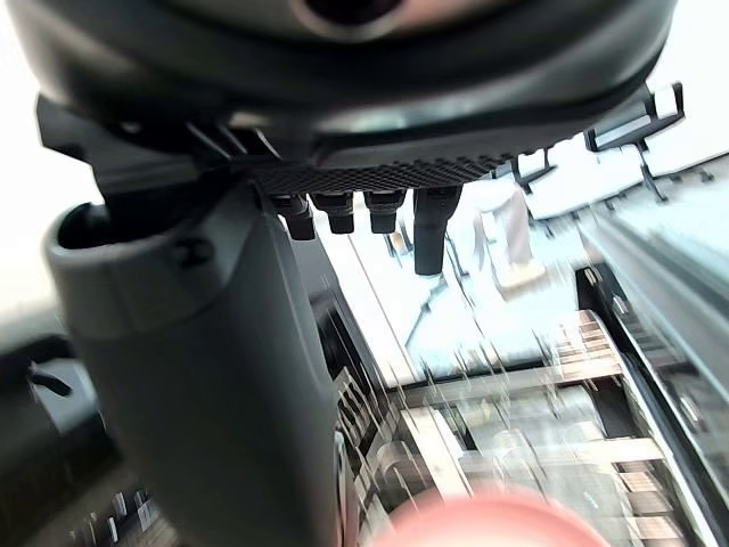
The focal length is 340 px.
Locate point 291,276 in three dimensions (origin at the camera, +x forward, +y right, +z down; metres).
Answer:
(0.071, -0.016, -0.001)

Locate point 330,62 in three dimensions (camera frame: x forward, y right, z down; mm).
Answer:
(43, -5, -28)

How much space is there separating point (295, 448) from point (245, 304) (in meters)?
0.030

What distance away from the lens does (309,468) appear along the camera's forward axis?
68 mm

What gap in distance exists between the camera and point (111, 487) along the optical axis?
23.3cm

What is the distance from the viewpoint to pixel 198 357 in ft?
0.182

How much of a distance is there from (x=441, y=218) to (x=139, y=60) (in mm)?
93

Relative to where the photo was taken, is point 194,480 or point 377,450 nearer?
point 194,480

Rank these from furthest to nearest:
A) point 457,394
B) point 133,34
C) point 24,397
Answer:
point 457,394, point 24,397, point 133,34

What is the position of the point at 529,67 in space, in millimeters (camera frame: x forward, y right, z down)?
(45, 21, -28)

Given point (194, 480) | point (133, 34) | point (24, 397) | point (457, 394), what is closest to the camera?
point (133, 34)

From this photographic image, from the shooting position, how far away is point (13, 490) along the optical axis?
0.188 meters

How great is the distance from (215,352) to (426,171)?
0.169 feet

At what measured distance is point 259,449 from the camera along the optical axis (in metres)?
0.062

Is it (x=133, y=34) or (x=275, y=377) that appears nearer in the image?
(x=133, y=34)

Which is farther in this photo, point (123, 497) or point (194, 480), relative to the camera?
point (123, 497)

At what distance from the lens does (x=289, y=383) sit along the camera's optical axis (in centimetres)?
6.6

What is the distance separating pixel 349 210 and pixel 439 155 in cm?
9.6

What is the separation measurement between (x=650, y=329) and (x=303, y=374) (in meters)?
0.306

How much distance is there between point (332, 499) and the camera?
7.4cm

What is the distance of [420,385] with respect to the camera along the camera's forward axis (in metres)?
0.473

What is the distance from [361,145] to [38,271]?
1.130ft

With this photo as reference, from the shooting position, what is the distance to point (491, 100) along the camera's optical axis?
4.8 cm
